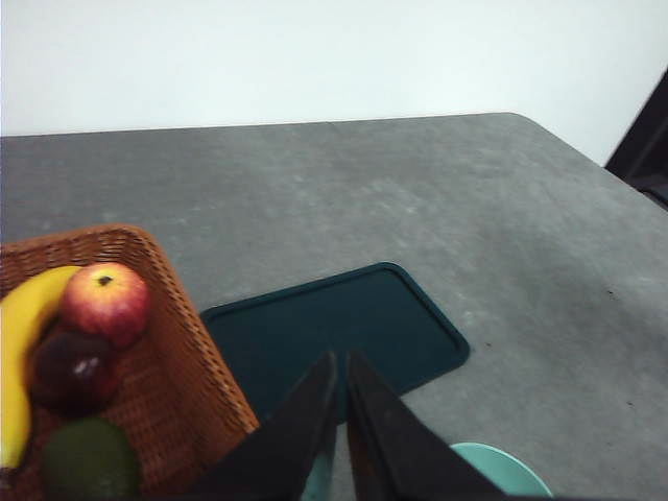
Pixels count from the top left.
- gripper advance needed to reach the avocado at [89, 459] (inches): 5.3
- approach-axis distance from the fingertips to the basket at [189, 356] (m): 0.228
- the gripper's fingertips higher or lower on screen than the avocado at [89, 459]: higher
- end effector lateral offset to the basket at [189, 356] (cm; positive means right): -12.6
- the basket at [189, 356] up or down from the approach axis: down
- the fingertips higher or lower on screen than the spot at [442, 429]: higher
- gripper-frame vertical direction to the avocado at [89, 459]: down
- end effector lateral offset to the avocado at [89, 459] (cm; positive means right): -16.3
